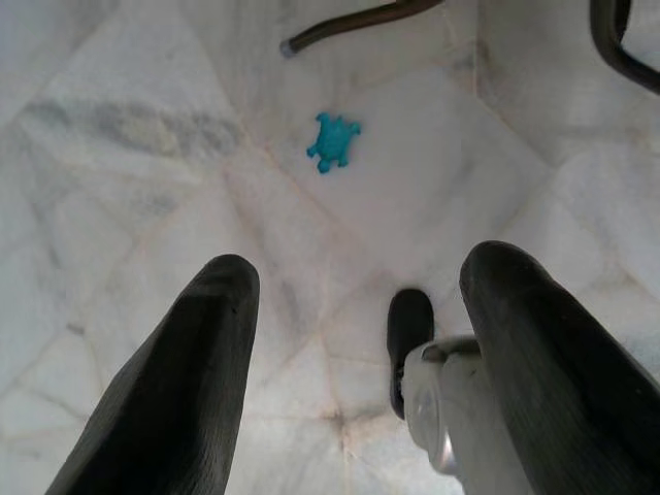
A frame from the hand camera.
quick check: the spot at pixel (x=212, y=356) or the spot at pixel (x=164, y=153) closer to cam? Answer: the spot at pixel (x=212, y=356)
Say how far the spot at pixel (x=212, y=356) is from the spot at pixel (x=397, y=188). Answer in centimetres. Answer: 60.4 centimetres
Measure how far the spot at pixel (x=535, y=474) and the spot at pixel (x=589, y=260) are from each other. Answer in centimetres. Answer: 66.4 centimetres
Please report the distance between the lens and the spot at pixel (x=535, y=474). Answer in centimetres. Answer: 6.7 centimetres
